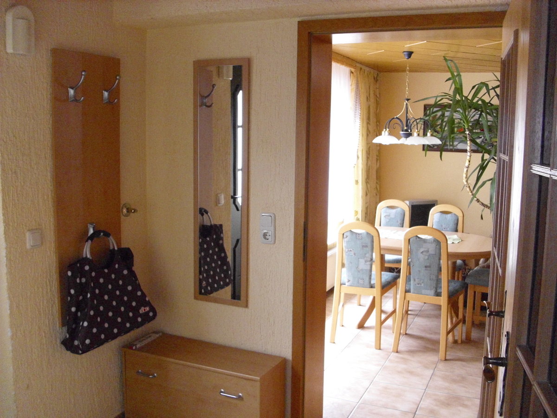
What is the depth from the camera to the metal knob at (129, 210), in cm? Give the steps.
Edge pixels: (120, 209), (137, 209)
True size across the line of sight ≈ 8.3 cm
Size in the image = 137 − 120 = 17 px
Focal length ≈ 560 px
Distance from the camera = focal length × true size ÷ size in the image = 560 × 8.3 ÷ 17 = 273.4 cm
